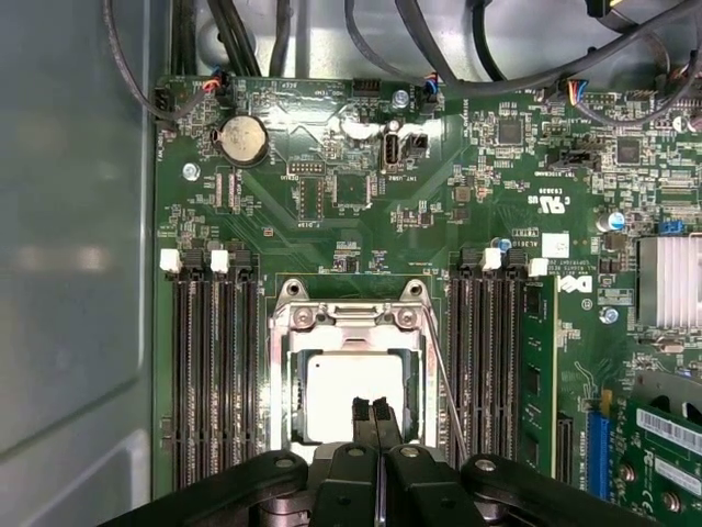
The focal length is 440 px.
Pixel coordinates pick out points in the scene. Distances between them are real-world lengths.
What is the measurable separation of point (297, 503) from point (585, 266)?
0.173 m

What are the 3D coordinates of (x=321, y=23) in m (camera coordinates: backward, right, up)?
(-0.215, -0.013, 0.123)

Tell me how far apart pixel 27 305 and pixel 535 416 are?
0.623 feet

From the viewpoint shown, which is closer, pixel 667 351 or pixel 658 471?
pixel 658 471

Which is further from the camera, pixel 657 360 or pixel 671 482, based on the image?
pixel 657 360

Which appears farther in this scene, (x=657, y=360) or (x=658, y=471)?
(x=657, y=360)

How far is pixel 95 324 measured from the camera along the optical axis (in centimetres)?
15.4

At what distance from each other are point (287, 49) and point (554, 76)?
12.7 centimetres

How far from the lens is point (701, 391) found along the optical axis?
154mm

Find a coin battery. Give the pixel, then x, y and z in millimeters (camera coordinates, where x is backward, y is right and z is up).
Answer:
(241,139), at (-192, -47, 58)

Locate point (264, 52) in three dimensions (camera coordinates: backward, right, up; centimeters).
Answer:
(-21.6, -4.2, 11.0)

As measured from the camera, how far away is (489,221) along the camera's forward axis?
20.4 centimetres

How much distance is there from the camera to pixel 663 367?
20.9cm

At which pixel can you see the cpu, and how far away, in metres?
[346,380], 0.193 metres

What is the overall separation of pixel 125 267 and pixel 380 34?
163 mm

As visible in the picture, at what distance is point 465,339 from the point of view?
0.660ft

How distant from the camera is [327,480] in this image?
9.8 cm

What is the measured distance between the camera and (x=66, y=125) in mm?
135

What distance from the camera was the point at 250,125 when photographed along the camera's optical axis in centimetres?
19.3
